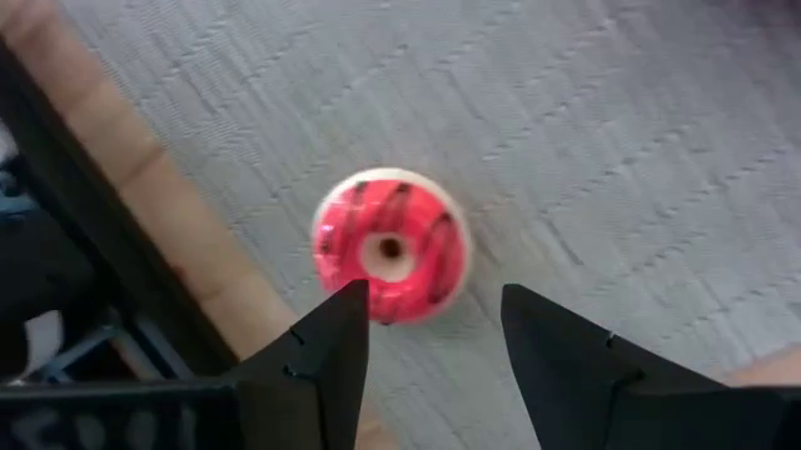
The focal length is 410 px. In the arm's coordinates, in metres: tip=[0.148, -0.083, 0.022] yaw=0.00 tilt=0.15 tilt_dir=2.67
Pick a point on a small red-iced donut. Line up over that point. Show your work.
Small red-iced donut: pixel (391, 245)
Spot straight below the gripper: (443, 280)
Offset right in the image ≈ -0.017 m
Offset up in the image ≈ 0.008 m
Image right, in the arm's axes = (cos(yaw), sin(yaw)) = (cos(0.00), sin(0.00)) = (1.000, 0.000)
Image up, in the arm's axes = (-sin(yaw), cos(yaw)) = (0.000, 1.000)
Move = offset right × image right + offset up × image up = -0.017 × (1.000, 0.000) + 0.008 × (0.000, 1.000) = (-0.017, 0.008) m
Goal = tip + move = (0.148, -0.083) + (-0.017, 0.008) = (0.131, -0.075) m
Distance to move = √((-0.017)² + 0.008²) = 0.019 m
Lined up before moving (within 0.02 m)? 0.019 < 0.02, so yes
